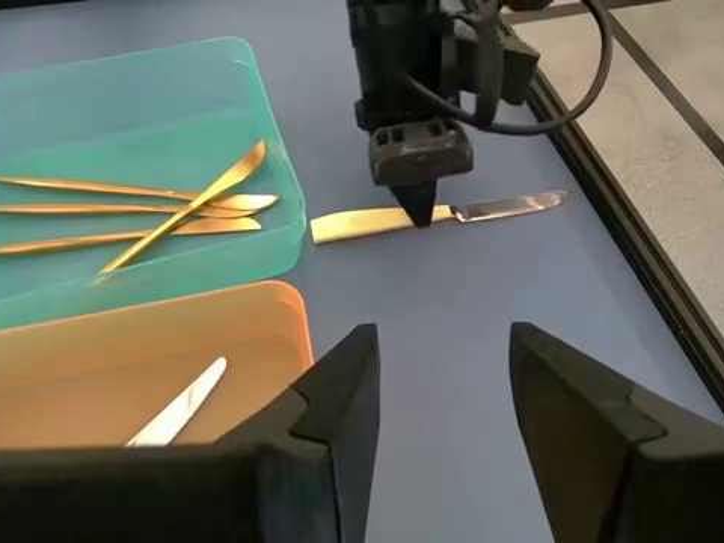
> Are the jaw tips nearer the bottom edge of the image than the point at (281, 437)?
no
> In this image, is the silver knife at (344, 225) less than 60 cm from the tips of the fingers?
yes
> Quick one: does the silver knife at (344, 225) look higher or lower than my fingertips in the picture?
higher
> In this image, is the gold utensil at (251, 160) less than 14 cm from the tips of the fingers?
no
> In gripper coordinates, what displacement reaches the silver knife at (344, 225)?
left 4.8 cm; down 4.5 cm; forward 27.6 cm
